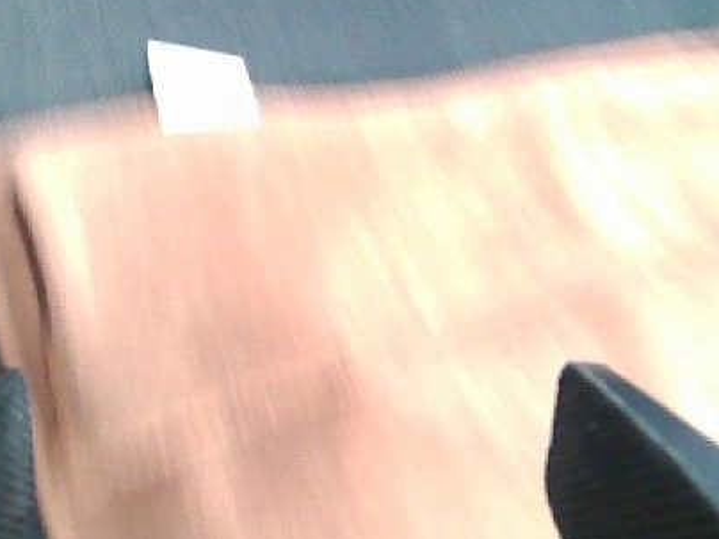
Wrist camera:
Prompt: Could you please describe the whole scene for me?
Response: A pale pink or peach cloth, which looks like a towel, lies across a dark surface and fills most of the view. A small white tag-like piece sits at its upper edge. Dark gripper fingers are partly visible at the lower left and lower right.

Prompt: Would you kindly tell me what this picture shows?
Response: It shows a blurry close view of a pinkish cloth with a small white piece at its edge, resting on a dark surface between dark gripper fingers.

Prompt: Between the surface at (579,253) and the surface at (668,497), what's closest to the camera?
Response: The surface at (668,497).

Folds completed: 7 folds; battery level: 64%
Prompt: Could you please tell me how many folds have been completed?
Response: 7 folds have been completed.

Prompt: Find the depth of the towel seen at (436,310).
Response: 225 mm.

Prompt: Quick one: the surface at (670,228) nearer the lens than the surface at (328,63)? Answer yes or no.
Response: No.

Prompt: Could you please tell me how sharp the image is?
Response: Quite blurry, with bright patches.

